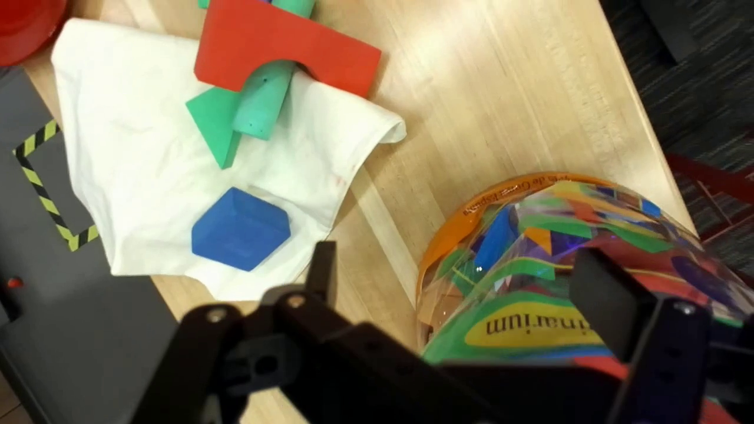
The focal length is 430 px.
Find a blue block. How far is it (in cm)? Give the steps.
Pixel: (241, 228)
Edge pixels: (203, 215), (276, 248)
Size in pixels = √((276 − 203)² + (248 − 215)²) = 80 px
Real size ≈ 8.4 cm
Distance from the camera = focal length × real size ÷ size in pixels = 430 × 8.4 ÷ 80 = 45.1 cm
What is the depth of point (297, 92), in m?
0.41
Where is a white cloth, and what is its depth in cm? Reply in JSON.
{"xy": [136, 147], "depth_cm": 46.4}
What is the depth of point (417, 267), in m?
0.48
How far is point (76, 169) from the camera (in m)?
0.51
